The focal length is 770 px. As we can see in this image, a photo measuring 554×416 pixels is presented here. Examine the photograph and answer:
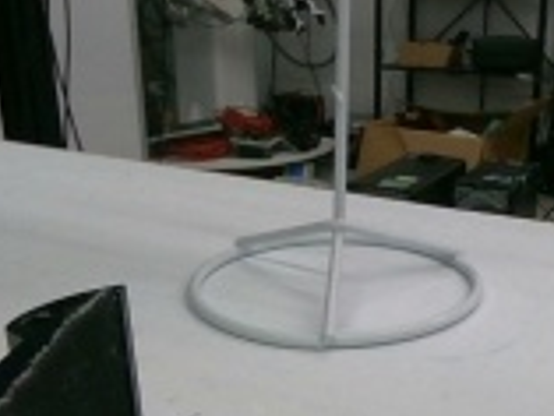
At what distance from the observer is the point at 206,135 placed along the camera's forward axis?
10.800 feet

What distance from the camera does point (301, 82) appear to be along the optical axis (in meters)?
3.589

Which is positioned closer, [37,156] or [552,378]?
[552,378]

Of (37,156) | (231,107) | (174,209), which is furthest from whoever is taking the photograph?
(231,107)

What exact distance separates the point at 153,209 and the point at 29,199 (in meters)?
0.089

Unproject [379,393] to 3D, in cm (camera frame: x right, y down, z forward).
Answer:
(3.6, 6.5, 26.4)

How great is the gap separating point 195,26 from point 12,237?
2.855 metres

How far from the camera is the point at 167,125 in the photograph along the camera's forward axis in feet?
10.650

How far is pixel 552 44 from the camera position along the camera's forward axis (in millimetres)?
3102

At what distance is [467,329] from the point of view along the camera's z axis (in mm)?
311

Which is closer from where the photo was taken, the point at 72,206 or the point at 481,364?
the point at 481,364

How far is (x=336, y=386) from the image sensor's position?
270 millimetres

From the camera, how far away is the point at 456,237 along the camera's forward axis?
0.430 m

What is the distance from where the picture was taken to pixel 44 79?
1.576m

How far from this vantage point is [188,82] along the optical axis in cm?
329.6

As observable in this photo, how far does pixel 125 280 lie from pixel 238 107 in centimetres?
299.7

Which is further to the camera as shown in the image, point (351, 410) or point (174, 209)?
point (174, 209)

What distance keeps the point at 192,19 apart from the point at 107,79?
51.8 cm

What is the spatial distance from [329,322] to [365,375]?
0.116 ft

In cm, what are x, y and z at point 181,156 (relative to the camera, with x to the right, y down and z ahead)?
(-35.5, -19.0, 308.9)

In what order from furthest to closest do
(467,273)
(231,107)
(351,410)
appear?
(231,107) → (467,273) → (351,410)

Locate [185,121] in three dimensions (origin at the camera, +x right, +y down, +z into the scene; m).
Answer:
(-0.366, -0.351, 3.333)

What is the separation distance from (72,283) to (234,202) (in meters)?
0.155
